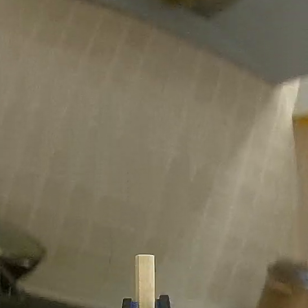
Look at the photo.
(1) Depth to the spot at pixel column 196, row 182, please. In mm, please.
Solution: 954 millimetres
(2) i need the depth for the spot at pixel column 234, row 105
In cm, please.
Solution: 101.0 centimetres
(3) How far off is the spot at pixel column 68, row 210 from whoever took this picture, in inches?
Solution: 33.1 inches
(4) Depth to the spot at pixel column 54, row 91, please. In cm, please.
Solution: 85.5 centimetres
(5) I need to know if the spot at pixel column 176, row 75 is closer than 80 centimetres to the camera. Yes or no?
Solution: no
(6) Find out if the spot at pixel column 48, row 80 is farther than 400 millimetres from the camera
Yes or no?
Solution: yes
